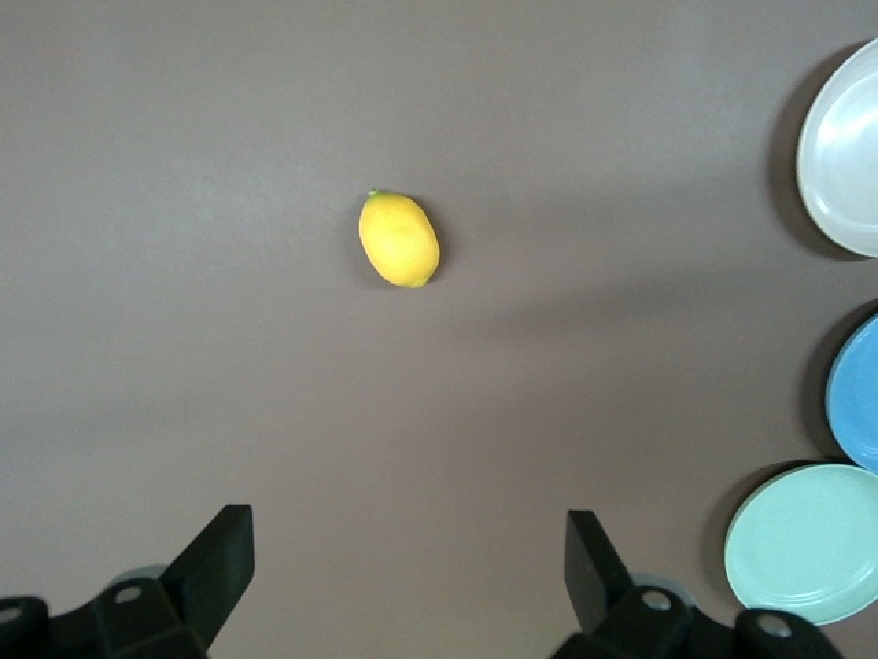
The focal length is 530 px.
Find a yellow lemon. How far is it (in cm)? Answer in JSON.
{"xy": [399, 240], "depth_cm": 44.8}
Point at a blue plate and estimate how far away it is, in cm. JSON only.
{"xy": [858, 391], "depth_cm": 53.6}
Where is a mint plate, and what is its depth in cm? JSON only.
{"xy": [810, 542], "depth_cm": 58.3}
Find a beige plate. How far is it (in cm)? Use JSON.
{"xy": [844, 153], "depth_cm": 48.7}
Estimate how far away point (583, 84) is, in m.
0.477
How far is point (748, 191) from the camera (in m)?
0.502
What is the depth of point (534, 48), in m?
0.470
